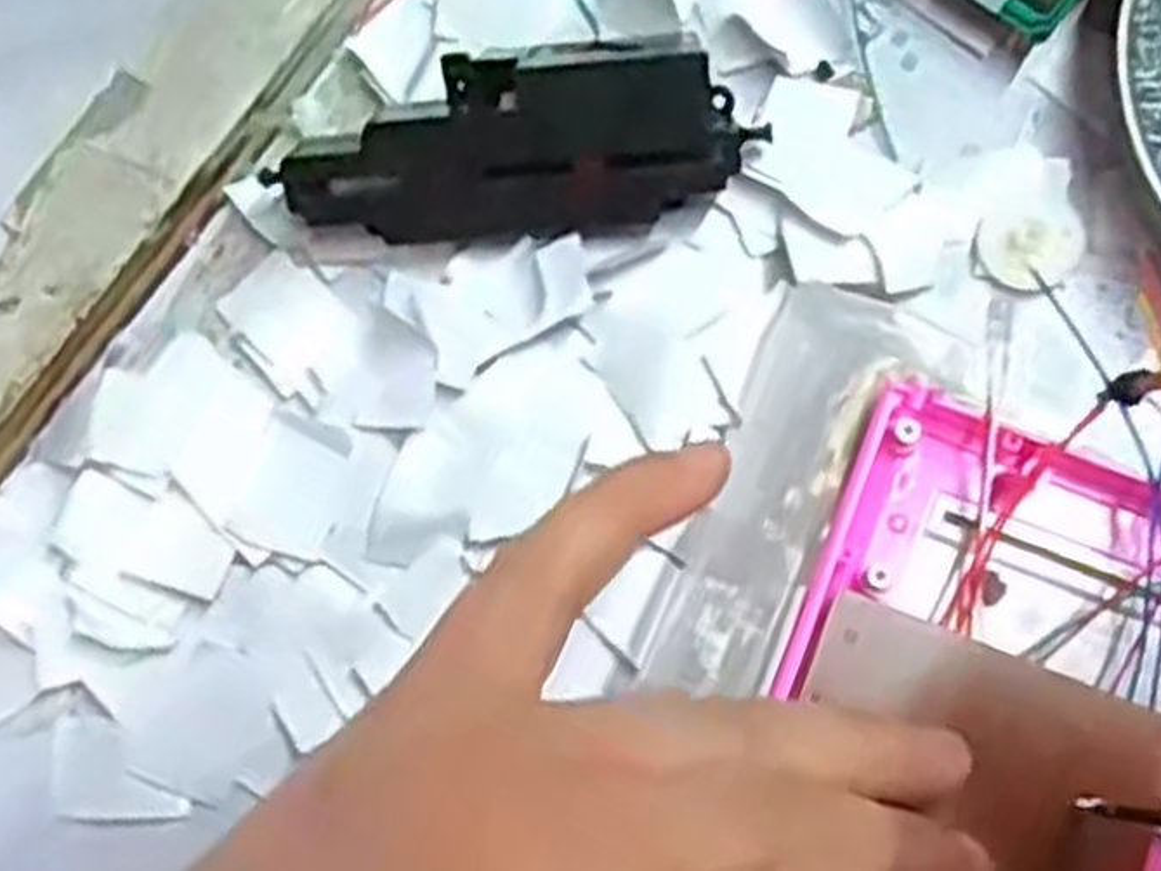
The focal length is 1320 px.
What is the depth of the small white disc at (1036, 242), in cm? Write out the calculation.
Endpoints: (973, 246), (1085, 246)
Real span: about 2.6 cm
Span in pixels = 1085 - 973 = 112 px
Distance = focal length * real span / span in pixels = 1320 * 2.6 / 112 = 30.6 cm
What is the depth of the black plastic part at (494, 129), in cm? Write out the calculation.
Endpoints: (259, 177), (770, 125)
Real span: about 11.2 cm
Span in pixels = sqrt((770 - 259)^2 + (177 - 125)^2) = 514 px
Distance = focal length * real span / span in pixels = 1320 * 11.2 / 514 = 28.8 cm
